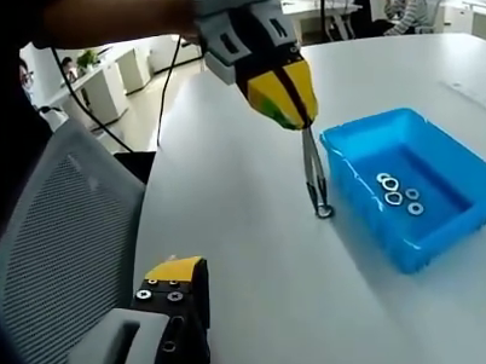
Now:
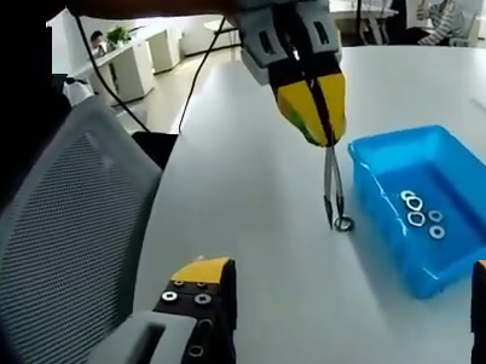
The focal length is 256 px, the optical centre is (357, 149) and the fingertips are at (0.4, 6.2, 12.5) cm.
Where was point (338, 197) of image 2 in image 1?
[320, 182]
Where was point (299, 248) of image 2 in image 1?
[283, 240]
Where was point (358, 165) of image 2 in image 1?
[331, 153]
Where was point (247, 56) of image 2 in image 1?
[212, 59]
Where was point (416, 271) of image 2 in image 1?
[397, 245]
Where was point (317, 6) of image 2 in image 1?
[270, 5]
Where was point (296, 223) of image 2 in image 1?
[277, 219]
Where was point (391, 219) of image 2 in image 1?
[368, 200]
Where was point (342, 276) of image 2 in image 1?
[328, 261]
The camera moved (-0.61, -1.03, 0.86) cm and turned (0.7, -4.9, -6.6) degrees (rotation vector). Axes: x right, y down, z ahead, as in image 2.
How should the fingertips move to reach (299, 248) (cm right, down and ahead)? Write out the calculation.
Match in image 1: (283, 240)
Lens distortion: too large to triangulate
Depth ≈ 21.8 cm
Right of the camera ≈ -5.3 cm
Down from the camera ≈ 9.1 cm
From the fingertips = (right, down, depth) − fingertips = (-5.3, 9.1, 21.8) − (0.4, 6.2, 12.5) = (-5.7, 2.9, 9.3) cm
If I closed now, would that point be between the fingertips? no
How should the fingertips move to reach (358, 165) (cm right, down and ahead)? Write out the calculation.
Match in image 1: (331, 153)
Lens distortion: small
Without the rotation = (331, 153) rotated by (-0.7, 4.9, 6.6) degrees = (352, 154)
Shift in y = 154 − 165 = -11 px
Pixels from centre = 154 − 149 = 5 px
Depth = (focal length × move down − pixels from centre × move ahead) / shift = (256 × (-1.03) − 5 × 0.86) / (-11) = (-263.68 − 4.3) / (-11) = -267.98 / (-11) = 24.4 cm
Right of the camera = (x − centre x) × depth / focal length = (358 − 357) × 24.4 / 256 = 0.1 cm
Down from the camera = (y − centre y) × depth / focal length = (165 − 149) × 24.4 / 256 = 1.5 cm
From the fingertips = (right, down, depth) − fingertips = (0.1, 1.5, 24.4) − (0.4, 6.2, 12.5) = (-0.3, -4.7, 11.9) cm
If I closed now, would that point be between the fingertips? no
